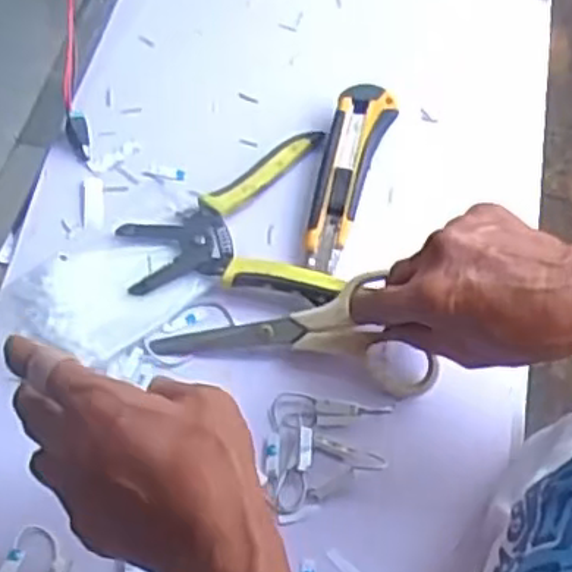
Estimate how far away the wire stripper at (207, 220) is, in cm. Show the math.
Edge pixels: (130, 287), (342, 286)
True span across the view ≈ 14.1 cm
Span in the image = sqrt((342 - 130)^2 + (287 - 286)^2) = 212 px
Focal length ≈ 860 px
Distance from the camera = focal length * true span / span in the image = 860 * 14.1 / 212 = 57.2 cm
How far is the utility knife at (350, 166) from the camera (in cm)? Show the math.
Edge pixels: (380, 85), (307, 266)
True span across the view ≈ 13.3 cm
Span in the image = sqrt((380 - 307)^2 + (266 - 85)^2) = 195 px
Distance from the camera = focal length * true span / span in the image = 860 * 13.3 / 195 = 58.7 cm
